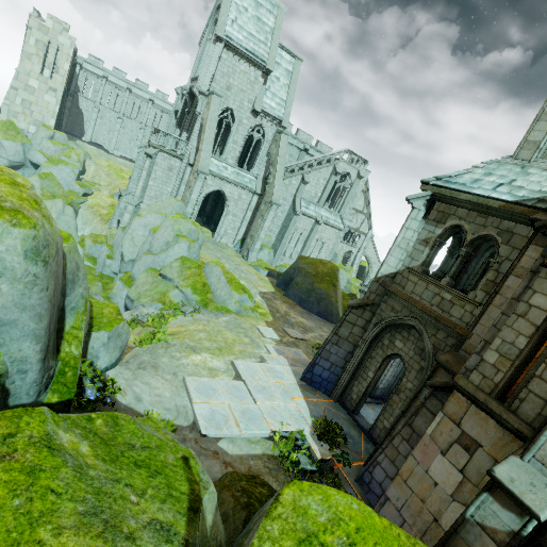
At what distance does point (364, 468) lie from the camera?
9229 millimetres

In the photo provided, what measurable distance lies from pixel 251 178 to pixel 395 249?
23.3 m

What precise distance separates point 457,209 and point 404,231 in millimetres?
1669

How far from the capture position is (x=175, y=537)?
2.44 m

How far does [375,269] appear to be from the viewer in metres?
51.2

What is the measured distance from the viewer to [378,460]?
904 centimetres

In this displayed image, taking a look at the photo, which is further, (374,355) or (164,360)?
(374,355)

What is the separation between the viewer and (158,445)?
3.34 m

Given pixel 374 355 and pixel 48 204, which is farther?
pixel 48 204

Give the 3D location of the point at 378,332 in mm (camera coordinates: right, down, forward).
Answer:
(3693, 2106, 12187)

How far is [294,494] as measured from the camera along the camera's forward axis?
3.06 meters

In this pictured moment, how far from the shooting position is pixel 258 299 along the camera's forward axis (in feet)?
72.1

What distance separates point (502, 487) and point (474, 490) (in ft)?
5.24

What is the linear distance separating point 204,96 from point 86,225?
1593 cm

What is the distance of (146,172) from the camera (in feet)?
94.8

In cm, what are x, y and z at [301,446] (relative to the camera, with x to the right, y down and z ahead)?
(81, 508, 990)

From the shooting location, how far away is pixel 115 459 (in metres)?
2.70

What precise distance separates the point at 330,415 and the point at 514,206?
334 inches

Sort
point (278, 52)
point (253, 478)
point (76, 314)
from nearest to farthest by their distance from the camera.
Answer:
point (253, 478) → point (76, 314) → point (278, 52)

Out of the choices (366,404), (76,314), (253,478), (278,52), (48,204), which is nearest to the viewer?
(253,478)

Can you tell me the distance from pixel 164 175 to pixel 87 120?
119 feet

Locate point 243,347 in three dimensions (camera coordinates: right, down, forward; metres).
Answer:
(-1.32, 3.16, 14.39)

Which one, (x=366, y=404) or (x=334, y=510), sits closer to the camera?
(x=334, y=510)
